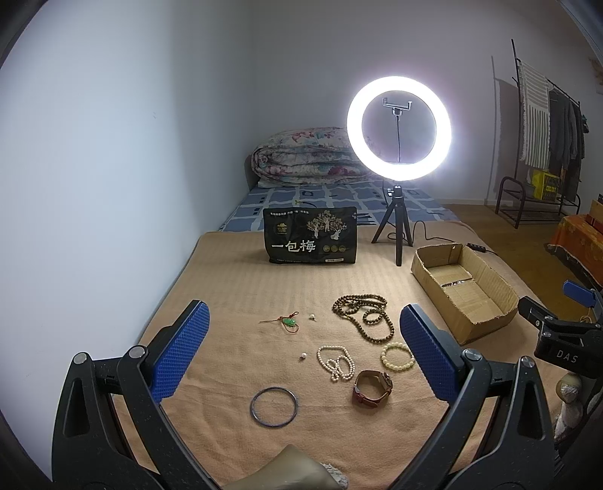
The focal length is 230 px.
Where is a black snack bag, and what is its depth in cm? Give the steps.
Position in the image: (311, 236)
Edge pixels: (264, 235), (356, 235)
Apparent span = 356 - 264 = 92 px
Real span ≈ 23.6 cm
Distance = focal length × real span / apparent span = 230 × 23.6 / 92 = 59.0 cm
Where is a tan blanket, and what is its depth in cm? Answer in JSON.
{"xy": [234, 294], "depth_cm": 50.6}
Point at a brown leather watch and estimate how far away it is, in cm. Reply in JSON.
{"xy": [372, 387], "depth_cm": 29.1}
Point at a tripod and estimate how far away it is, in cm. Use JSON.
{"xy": [399, 216], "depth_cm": 57.0}
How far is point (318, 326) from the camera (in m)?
0.417
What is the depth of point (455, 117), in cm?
147.5
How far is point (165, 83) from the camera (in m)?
0.452
